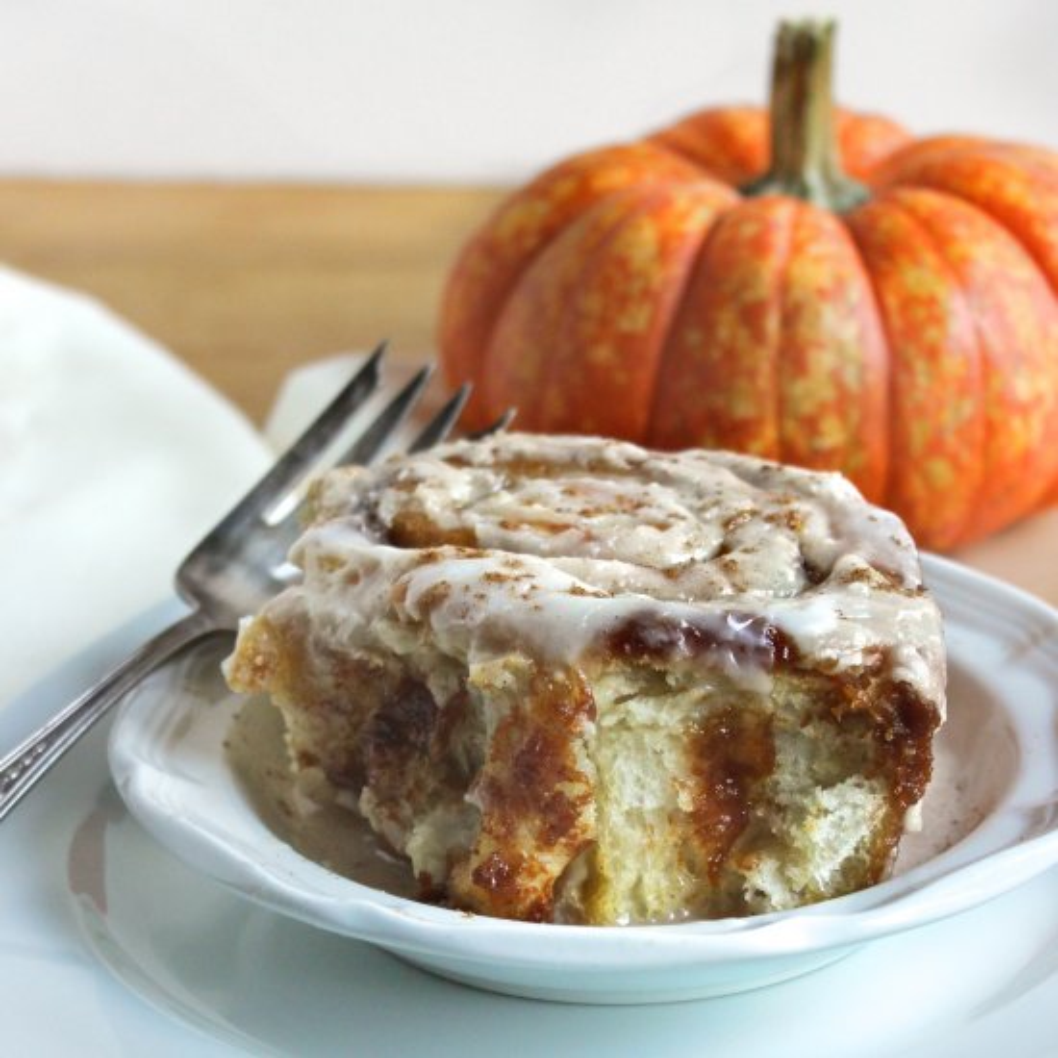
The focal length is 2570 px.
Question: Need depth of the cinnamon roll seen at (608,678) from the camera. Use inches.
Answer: 12.7 inches

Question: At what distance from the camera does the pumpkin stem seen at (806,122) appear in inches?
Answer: 20.8 inches

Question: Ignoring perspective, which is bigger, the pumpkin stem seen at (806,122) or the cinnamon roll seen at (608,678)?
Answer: the cinnamon roll

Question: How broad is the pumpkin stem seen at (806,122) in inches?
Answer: 0.5 inches

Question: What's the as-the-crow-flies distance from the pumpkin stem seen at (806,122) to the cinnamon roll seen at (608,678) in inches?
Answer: 9.2 inches

